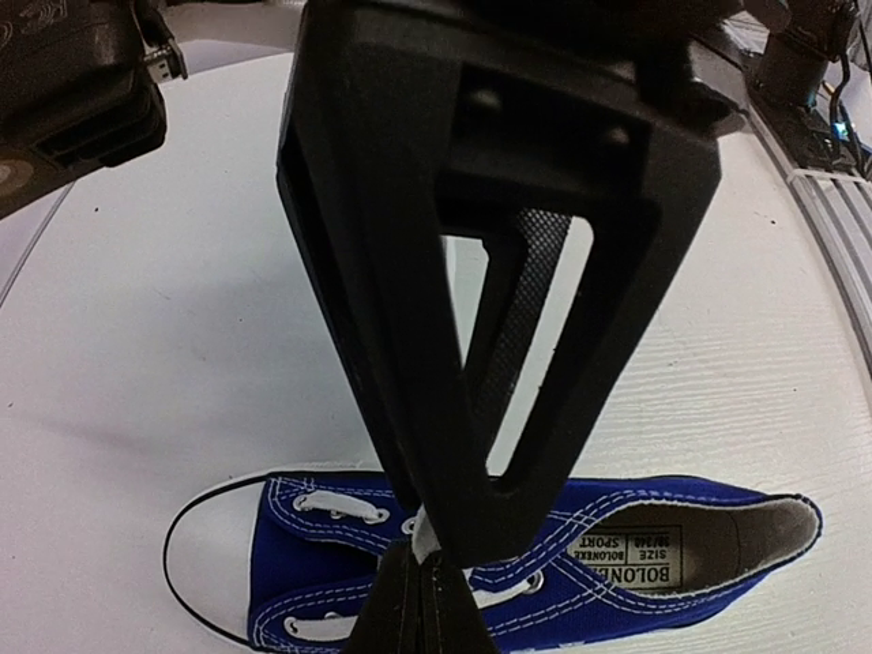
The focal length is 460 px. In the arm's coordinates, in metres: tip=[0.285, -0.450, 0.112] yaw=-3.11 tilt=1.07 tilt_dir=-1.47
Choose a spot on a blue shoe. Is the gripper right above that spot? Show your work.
Blue shoe: at (270, 557)
Going straight down, the gripper lands at: (457, 579)
Offset right in the image: about -0.067 m
Offset up in the image: about 0.003 m
Image right, in the arm's axes = (cos(yaw), sin(yaw)) = (cos(-3.11), sin(-3.11)) = (-1.000, -0.032)
Image up, in the arm's axes = (-sin(yaw), cos(yaw)) = (0.032, -1.000)
Move = offset right * image right + offset up * image up = -0.067 * (-1.000, -0.032) + 0.003 * (0.032, -1.000) = (0.067, -0.001) m
Goal = tip + move = (0.285, -0.450) + (0.067, -0.001) = (0.352, -0.451) m
Distance to move = sqrt(0.067^2 + (-0.001)^2) = 0.067 m
Lined up (within 0.02 m)? 0.067 >= 0.02, so no
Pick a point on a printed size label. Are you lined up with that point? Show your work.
Printed size label: at (636, 557)
Going straight down, the gripper lands at: (457, 579)
Offset right in the image: about 0.075 m
Offset up in the image: about 0.001 m
Image right, in the arm's axes = (cos(yaw), sin(yaw)) = (cos(-3.11), sin(-3.11)) = (-1.000, -0.032)
Image up, in the arm's axes = (-sin(yaw), cos(yaw)) = (0.032, -1.000)
Move = offset right * image right + offset up * image up = 0.075 * (-1.000, -0.032) + 0.001 * (0.032, -1.000) = (-0.075, -0.003) m
Goal = tip + move = (0.285, -0.450) + (-0.075, -0.003) = (0.210, -0.453) m
Distance to move = sqrt((-0.075)^2 + (-0.003)^2) = 0.075 m
Lined up (within 0.02 m)? 0.075 >= 0.02, so no
